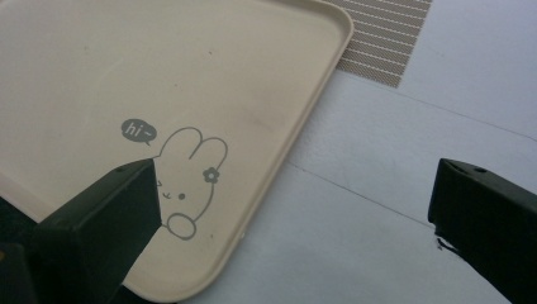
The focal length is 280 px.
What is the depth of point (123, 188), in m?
0.071
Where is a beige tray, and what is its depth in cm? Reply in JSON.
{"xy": [180, 81], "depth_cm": 23.4}
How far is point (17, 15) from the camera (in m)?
0.295
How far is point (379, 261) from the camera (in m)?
0.161
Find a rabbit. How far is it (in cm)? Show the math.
Position in the image: (189, 161)
Opposite edges: (163, 226), (202, 134)
Size in the image = √((202 - 163)² + (226 - 134)²) = 100 px
Real size ≈ 7.0 cm
Depth = focal length · real size / size in the image = 280 · 7.0 / 100 = 19.6 cm
